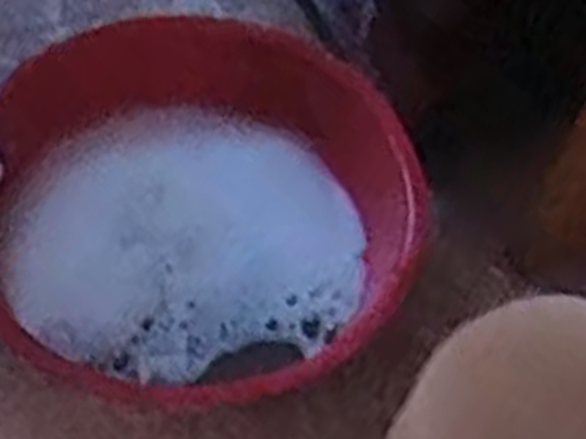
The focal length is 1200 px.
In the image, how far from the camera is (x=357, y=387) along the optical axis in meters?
1.075

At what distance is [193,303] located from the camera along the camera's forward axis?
106.0cm

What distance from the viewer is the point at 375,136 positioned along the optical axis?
3.550 feet

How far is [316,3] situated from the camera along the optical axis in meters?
1.253

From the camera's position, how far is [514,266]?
3.882ft

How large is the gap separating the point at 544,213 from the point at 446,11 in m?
0.224

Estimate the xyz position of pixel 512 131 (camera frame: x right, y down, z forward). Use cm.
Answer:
(18.8, -7.5, 105.6)

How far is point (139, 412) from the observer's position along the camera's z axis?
40.10 inches

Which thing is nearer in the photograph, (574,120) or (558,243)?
(574,120)

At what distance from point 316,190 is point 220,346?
0.604ft

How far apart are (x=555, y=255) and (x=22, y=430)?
0.512 metres

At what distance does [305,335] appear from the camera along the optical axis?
105.5 cm

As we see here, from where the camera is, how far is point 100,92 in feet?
3.649

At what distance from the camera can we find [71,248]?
1.060 m

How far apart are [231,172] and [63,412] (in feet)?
0.897

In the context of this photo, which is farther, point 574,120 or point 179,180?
point 179,180

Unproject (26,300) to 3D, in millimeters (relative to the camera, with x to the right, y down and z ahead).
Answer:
(-230, 70, 1023)

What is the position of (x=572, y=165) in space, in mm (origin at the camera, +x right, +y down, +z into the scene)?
(234, -46, 1038)

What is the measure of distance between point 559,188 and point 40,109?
1.561ft

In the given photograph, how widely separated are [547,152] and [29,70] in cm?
47.1
